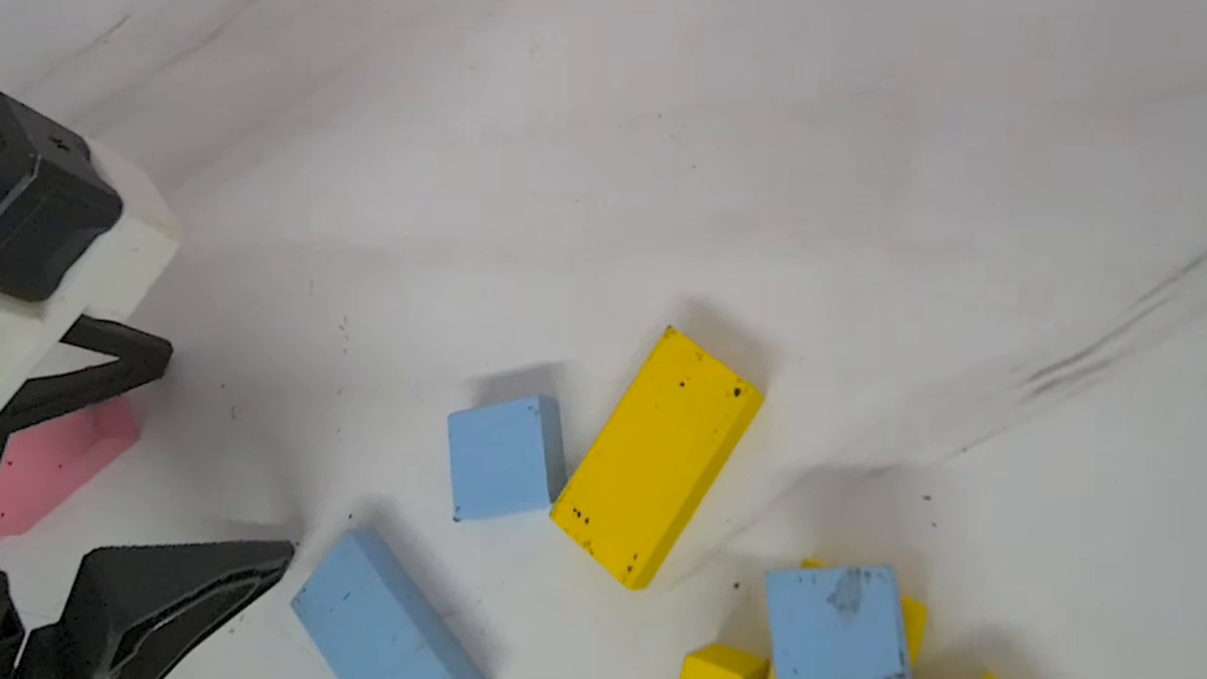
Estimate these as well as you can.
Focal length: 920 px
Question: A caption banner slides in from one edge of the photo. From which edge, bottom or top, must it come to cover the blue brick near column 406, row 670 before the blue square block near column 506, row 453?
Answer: bottom

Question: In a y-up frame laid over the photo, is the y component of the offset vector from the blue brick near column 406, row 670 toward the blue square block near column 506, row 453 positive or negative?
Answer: positive

